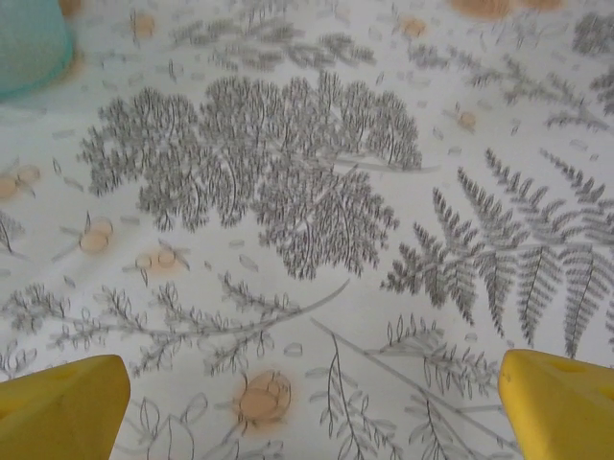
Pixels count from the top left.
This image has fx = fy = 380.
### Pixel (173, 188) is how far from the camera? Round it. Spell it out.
Sixteen centimetres

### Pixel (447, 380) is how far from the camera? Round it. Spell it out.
Fourteen centimetres

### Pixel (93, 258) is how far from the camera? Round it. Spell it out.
Fifteen centimetres

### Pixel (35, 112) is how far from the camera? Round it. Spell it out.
Seventeen centimetres

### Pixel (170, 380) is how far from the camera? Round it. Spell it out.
Fourteen centimetres

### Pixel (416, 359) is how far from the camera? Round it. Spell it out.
Fifteen centimetres

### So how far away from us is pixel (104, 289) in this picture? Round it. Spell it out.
Fourteen centimetres

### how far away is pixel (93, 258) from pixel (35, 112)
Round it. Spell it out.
Eight centimetres

